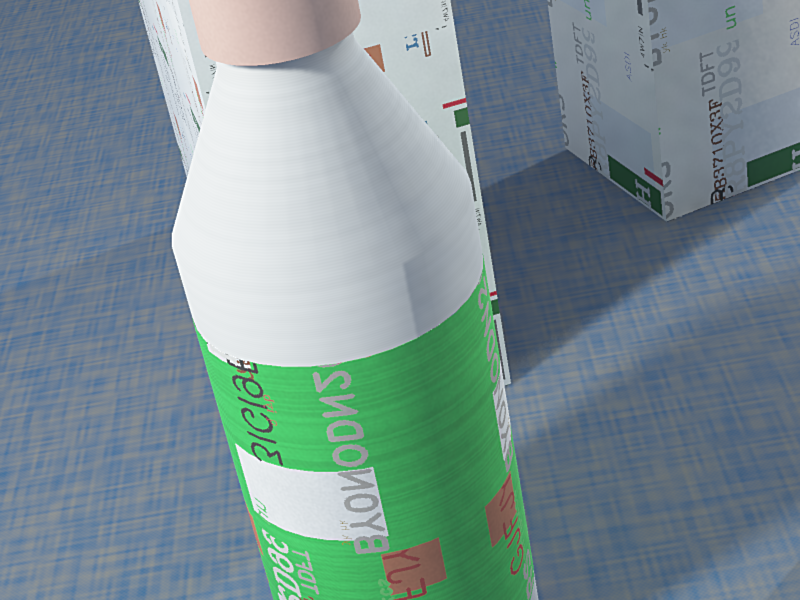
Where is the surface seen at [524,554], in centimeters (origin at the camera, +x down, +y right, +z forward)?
(5.6, 2.8, 33.8)

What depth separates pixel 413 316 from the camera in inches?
11.19

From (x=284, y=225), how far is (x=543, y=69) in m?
0.36

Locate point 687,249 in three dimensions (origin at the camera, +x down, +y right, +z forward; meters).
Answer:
(-0.016, 0.091, 0.484)

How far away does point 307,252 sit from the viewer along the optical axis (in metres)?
0.28

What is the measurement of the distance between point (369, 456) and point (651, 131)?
0.23 m

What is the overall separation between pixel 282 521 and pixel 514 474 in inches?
2.05

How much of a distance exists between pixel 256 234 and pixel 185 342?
0.22m

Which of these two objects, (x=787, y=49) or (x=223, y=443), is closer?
(x=223, y=443)

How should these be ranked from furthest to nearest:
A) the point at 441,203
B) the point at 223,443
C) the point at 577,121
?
the point at 577,121 → the point at 223,443 → the point at 441,203

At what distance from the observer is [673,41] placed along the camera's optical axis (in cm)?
46.8

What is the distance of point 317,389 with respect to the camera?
287 mm

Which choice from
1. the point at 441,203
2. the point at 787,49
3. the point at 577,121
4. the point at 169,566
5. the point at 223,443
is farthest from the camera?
the point at 577,121

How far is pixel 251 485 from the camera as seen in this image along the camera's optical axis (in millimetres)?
315

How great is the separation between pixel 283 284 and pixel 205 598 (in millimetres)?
137

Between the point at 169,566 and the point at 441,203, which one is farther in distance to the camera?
the point at 169,566

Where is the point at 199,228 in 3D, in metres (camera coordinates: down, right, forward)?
(-0.013, -0.038, 0.285)

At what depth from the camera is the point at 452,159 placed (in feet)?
0.97

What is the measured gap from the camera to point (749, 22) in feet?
1.56

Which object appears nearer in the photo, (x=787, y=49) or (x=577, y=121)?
(x=787, y=49)

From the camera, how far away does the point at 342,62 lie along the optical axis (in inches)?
10.85

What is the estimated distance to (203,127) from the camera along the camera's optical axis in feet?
0.94
